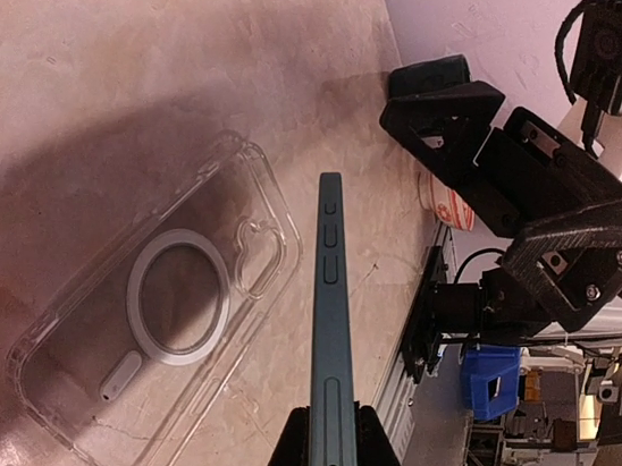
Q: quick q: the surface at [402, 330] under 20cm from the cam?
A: No.
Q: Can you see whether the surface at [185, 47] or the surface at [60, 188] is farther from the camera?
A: The surface at [185, 47].
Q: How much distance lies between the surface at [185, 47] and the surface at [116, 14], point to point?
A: Approximately 3.9cm.
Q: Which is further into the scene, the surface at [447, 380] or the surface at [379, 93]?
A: The surface at [447, 380].
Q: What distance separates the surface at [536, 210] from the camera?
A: Approximately 18.9cm.
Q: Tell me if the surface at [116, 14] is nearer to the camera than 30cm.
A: Yes.
